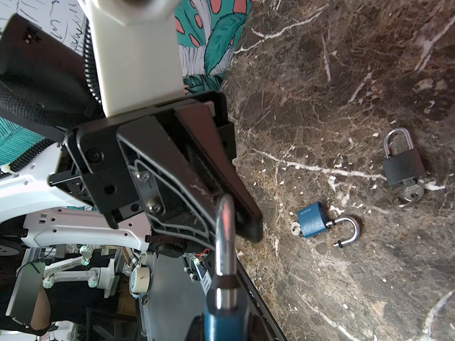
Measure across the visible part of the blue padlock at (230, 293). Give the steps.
Physical span ≈ 1.3 cm
Opposite edges: (206, 293), (246, 293)
Apparent span = 246 − 206 = 40 px
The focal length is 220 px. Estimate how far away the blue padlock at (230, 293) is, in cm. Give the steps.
Distance from the camera = focal length × physical span / apparent span = 220 × 1.3 / 40 = 7.2 cm
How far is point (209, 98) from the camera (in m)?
0.153
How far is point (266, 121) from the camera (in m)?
0.438
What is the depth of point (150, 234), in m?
0.415
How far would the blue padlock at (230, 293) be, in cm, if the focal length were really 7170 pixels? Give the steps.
Distance from the camera = focal length × physical span / apparent span = 7170 × 1.3 / 40 = 233.0 cm
